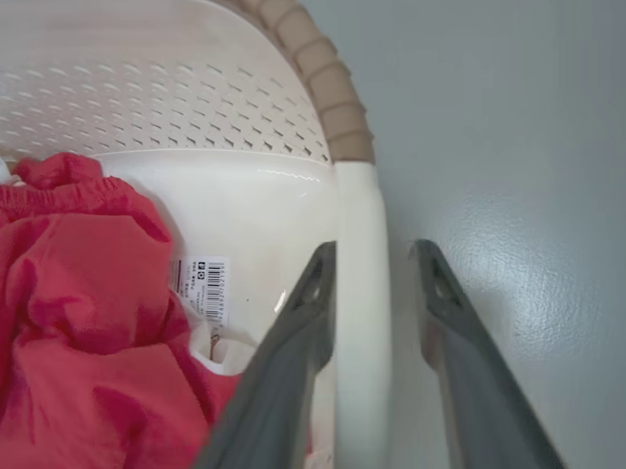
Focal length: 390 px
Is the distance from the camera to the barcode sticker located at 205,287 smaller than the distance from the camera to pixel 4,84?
no

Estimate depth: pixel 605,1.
approximately 18.7 centimetres

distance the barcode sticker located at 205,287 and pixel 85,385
approximately 7.4 centimetres

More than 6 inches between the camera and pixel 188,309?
yes

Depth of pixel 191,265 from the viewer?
approximately 23.4 centimetres

